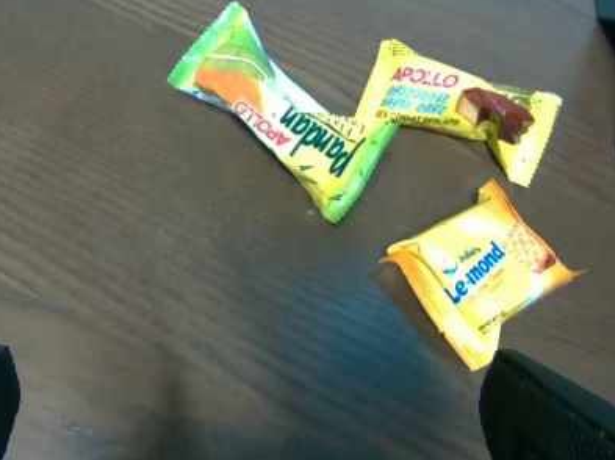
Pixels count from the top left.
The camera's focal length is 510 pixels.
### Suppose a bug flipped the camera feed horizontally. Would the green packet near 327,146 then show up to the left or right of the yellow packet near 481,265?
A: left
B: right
B: right

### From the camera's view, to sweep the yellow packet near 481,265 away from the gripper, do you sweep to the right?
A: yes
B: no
A: yes

